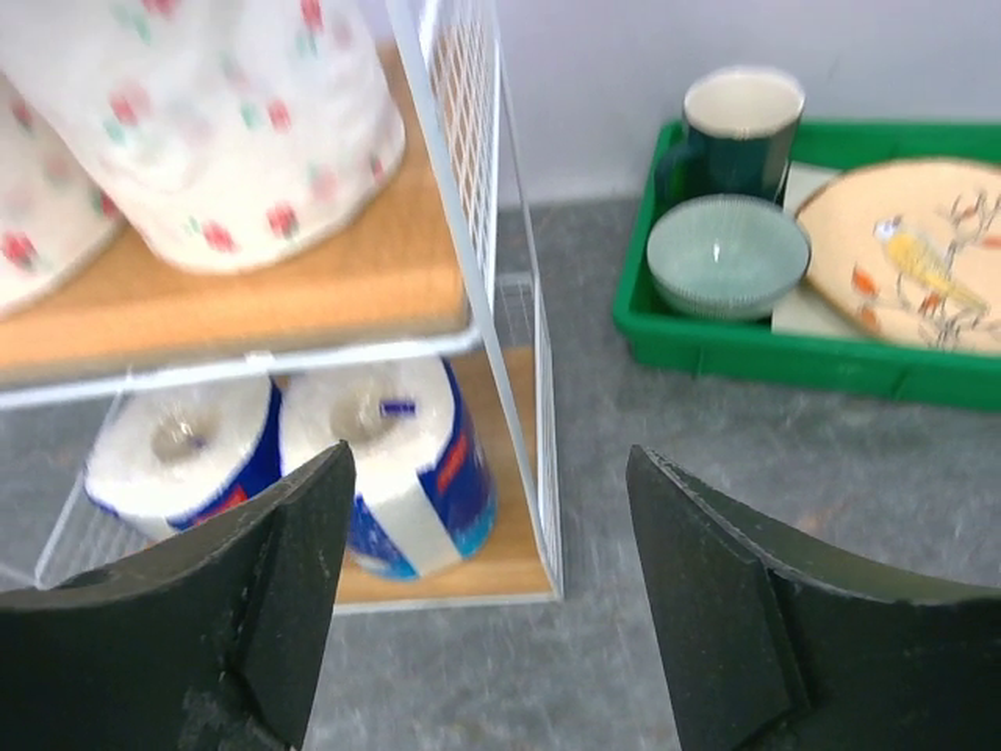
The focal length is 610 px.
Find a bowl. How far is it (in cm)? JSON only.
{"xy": [724, 254], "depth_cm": 45.2}
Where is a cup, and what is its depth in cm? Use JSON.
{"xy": [742, 110], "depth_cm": 45.8}
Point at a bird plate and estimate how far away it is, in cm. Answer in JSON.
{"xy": [904, 233], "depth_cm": 46.3}
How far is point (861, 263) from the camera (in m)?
0.454
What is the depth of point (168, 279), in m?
0.213
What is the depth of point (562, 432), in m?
0.441
